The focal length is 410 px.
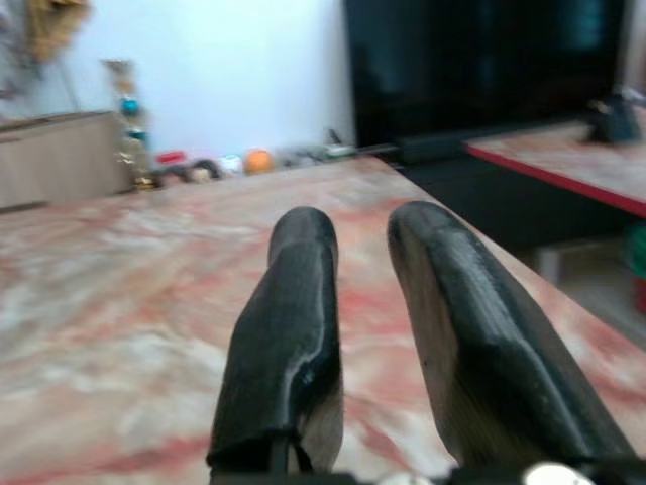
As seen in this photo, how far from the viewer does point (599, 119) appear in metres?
0.773

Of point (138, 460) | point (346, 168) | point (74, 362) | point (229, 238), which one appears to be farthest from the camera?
point (346, 168)

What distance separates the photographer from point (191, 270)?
1.555 ft

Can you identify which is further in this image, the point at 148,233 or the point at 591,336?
the point at 148,233

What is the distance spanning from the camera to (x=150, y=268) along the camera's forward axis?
1.637 feet

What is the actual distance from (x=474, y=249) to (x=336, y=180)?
715 mm

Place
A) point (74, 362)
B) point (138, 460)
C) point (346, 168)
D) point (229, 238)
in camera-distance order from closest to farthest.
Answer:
1. point (138, 460)
2. point (74, 362)
3. point (229, 238)
4. point (346, 168)

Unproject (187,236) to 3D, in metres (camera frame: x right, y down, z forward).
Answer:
(-0.196, -0.004, 0.590)

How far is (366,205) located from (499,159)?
367 mm

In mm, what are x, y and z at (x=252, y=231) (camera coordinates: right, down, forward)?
(-98, -10, 567)

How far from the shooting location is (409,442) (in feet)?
0.715

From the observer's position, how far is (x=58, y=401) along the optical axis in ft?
0.952

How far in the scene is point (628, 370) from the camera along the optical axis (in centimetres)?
24.9

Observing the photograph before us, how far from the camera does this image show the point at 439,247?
0.237 ft

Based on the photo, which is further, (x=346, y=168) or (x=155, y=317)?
(x=346, y=168)

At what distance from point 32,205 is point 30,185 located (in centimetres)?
5.2

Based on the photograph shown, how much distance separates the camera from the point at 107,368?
0.318 m

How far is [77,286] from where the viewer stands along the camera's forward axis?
0.479 m

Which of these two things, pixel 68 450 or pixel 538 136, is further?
pixel 538 136

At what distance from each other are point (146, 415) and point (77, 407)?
58mm

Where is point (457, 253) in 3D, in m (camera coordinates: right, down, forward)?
(0.023, 0.002, 0.070)

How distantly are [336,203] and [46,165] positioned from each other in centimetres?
80.2

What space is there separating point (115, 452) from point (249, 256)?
0.270 m
